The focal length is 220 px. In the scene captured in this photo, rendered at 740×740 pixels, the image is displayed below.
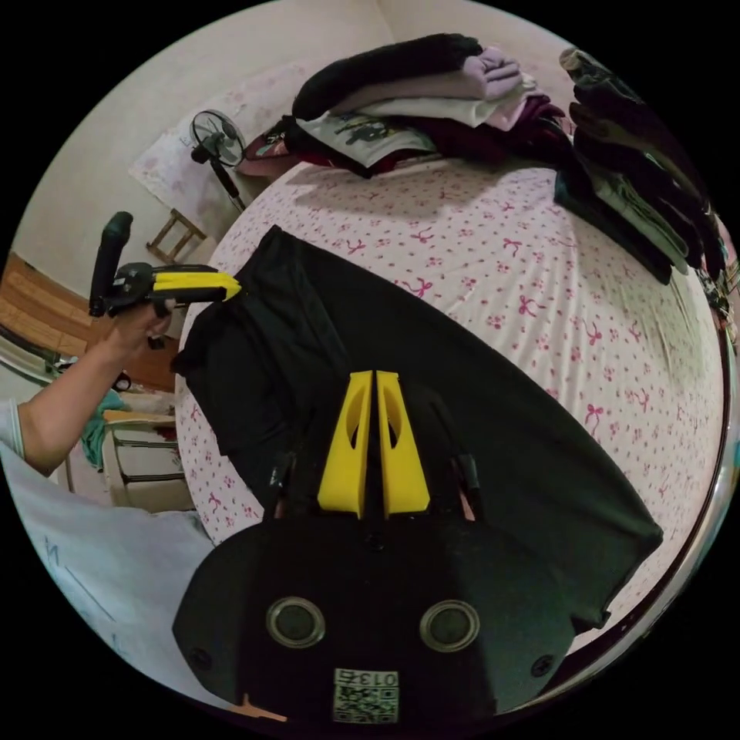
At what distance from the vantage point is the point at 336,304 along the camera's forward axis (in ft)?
0.734

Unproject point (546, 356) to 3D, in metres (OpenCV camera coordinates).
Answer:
(0.162, -0.018, 0.161)

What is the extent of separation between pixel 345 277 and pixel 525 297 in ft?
0.638

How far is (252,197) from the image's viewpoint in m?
1.038

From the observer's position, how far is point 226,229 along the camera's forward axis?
104.0 centimetres

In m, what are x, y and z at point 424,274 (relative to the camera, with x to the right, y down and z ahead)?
(0.056, -0.107, 0.211)

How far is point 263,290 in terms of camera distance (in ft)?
0.842

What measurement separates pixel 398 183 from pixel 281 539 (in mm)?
419

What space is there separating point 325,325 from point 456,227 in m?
0.200

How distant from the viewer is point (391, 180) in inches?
10.67

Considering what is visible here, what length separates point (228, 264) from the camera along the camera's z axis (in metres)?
0.320

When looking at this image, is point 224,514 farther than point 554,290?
Yes

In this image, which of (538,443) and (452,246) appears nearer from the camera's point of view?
(538,443)

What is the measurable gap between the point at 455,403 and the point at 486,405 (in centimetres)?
2.6

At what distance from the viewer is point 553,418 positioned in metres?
0.146

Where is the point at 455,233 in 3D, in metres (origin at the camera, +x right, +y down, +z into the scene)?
(0.102, -0.170, 0.215)

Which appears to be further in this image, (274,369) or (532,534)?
(274,369)

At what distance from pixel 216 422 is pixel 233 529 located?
5.48 inches

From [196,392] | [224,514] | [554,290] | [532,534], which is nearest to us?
[532,534]

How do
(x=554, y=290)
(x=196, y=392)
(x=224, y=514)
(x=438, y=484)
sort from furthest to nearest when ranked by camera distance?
(x=196, y=392), (x=224, y=514), (x=554, y=290), (x=438, y=484)

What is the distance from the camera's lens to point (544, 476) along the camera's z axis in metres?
0.137

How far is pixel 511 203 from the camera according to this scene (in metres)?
0.208

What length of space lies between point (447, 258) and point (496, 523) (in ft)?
0.863
